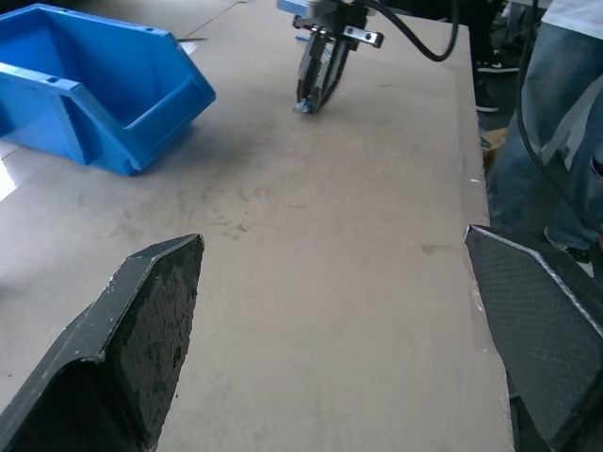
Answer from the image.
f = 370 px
Along the camera's viewing axis, the spot at [338, 217] is 275 mm out.
Weighing the spot at [187, 199] against the spot at [252, 339] for camera distance, the nearer is the spot at [252, 339].
The depth of the spot at [443, 432] is 170 mm.
Taking the spot at [207, 418] as the reference, the spot at [294, 303] is farther away by 48 mm.
From the spot at [339, 143] to the spot at [252, 339] it is 209 mm.
Going straight from the spot at [338, 217] to the spot at [187, 199] covers 115 mm.
The direct distance between the spot at [294, 303] and the spot at [207, 418] works out to 76 mm.
The spot at [339, 143] appears at a camera distance of 345 mm.
